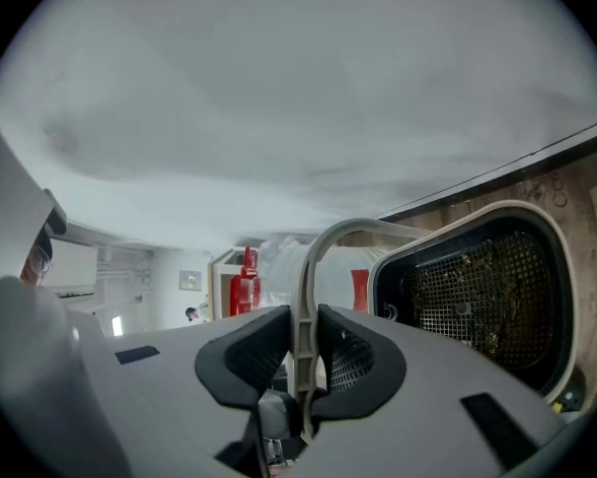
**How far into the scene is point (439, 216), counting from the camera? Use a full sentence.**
Point (439, 216) sits 360 mm from the camera.

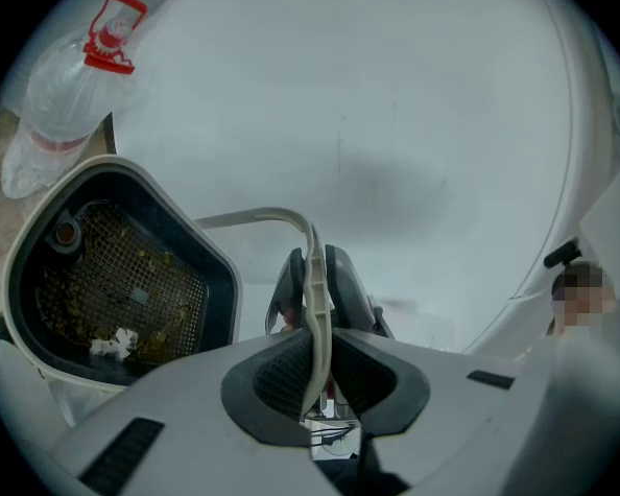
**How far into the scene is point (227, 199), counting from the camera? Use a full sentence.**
Point (227, 199) sits 476 mm from the camera.

